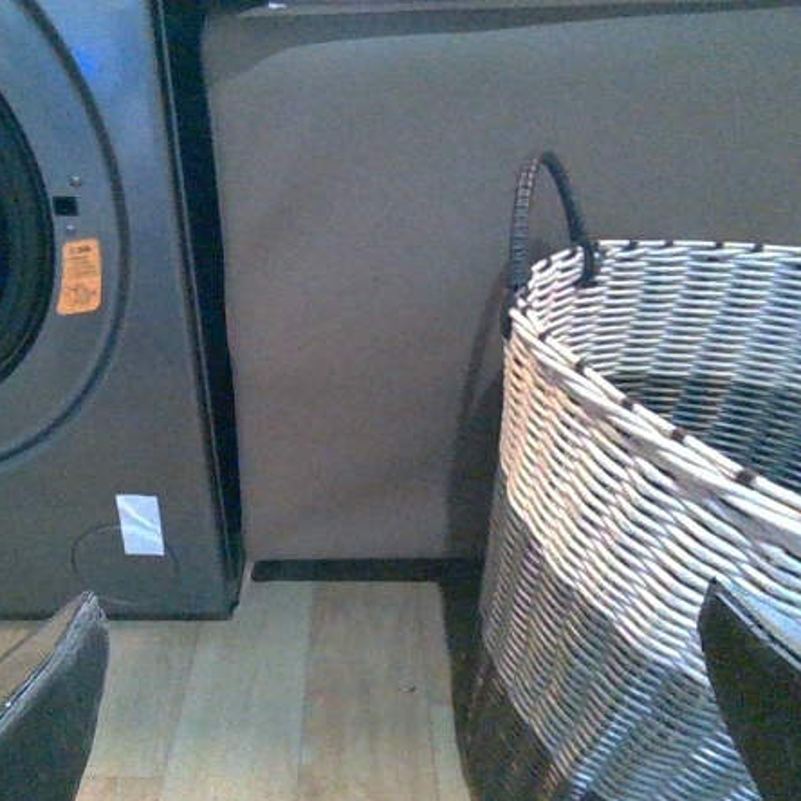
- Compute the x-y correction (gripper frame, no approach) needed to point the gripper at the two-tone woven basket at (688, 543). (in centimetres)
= 16.5 right, 14.5 down
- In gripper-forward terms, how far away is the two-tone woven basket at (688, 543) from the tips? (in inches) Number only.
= 7.8
